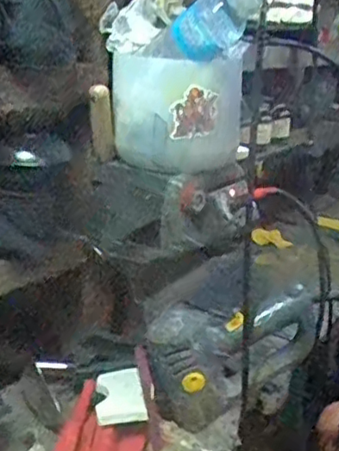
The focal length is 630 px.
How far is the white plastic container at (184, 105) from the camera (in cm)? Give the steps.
Edge pixels: (112, 113), (240, 113)
Real span ≈ 14.3 cm
Span in the image = 240 - 112 = 128 px
Distance = focal length × real span / span in the image = 630 × 14.3 / 128 = 70.4 cm
